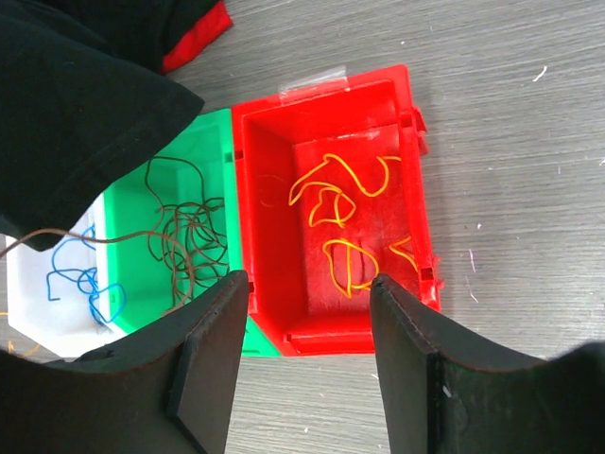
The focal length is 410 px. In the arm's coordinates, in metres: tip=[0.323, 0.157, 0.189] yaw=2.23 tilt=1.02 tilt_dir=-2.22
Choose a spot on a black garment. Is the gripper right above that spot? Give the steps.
Black garment: at (47, 115)
Going straight down, the gripper lands at: (397, 275)
Error right in the image ≈ -0.116 m
Error up in the image ≈ 0.072 m
Image right, in the arm's axes = (cos(yaw), sin(yaw)) = (cos(2.23), sin(2.23)) = (-0.612, 0.790)
Image up, in the arm's axes = (-sin(yaw), cos(yaw)) = (-0.790, -0.612)
Move = error right × image right + error up × image up = -0.116 × (-0.612, 0.790) + 0.072 × (-0.790, -0.612) = (0.014, -0.136) m
Goal = tip + move = (0.323, 0.157) + (0.014, -0.136) = (0.337, 0.021) m
Length of the move = √(0.014² + (-0.136)²) = 0.137 m
Lined up (within 0.02 m)? 0.137 ≥ 0.02, so no
